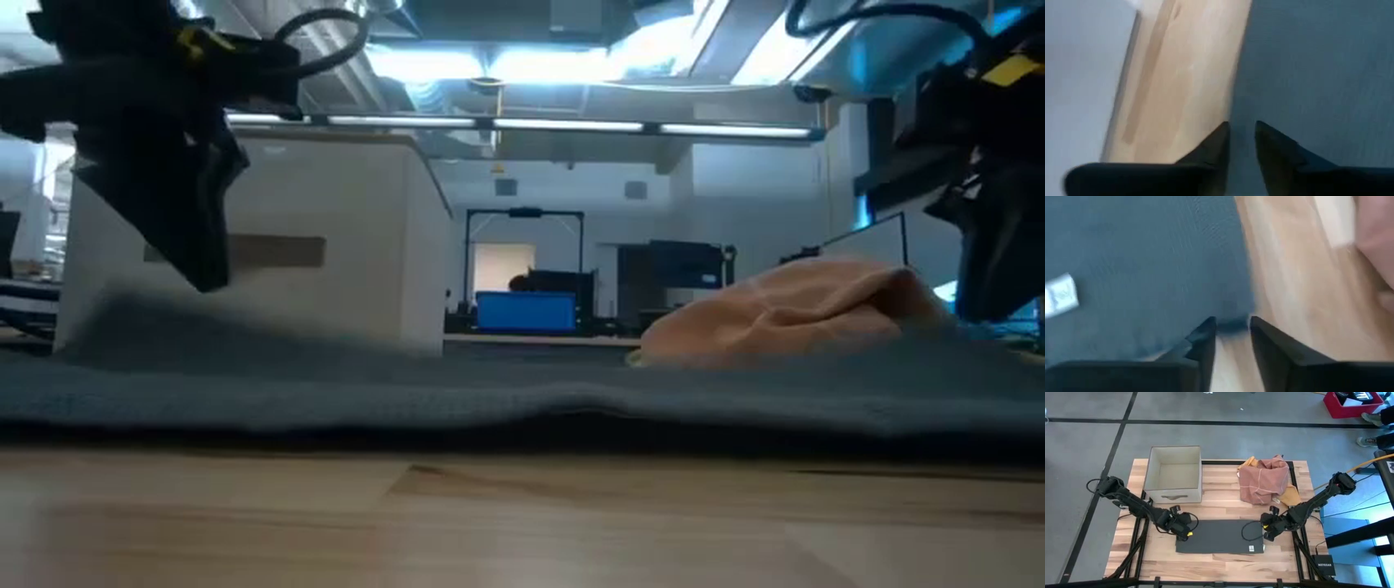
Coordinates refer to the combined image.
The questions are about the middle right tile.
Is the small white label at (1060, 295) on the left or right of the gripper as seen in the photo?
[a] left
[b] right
a
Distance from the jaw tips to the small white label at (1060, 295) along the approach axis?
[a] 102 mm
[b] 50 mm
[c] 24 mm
b
